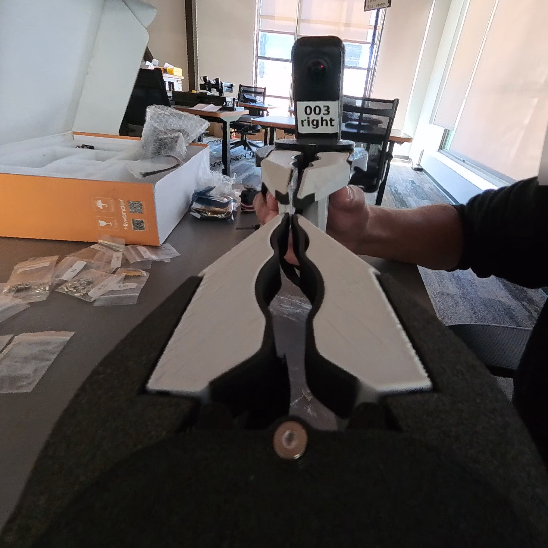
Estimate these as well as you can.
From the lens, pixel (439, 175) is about 393 cm away.
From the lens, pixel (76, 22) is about 48 cm away.
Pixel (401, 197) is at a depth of 336 cm.
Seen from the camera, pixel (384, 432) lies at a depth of 5 cm.
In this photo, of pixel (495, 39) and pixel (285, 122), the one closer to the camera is pixel (285, 122).
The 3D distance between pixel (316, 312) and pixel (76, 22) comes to 67 cm.
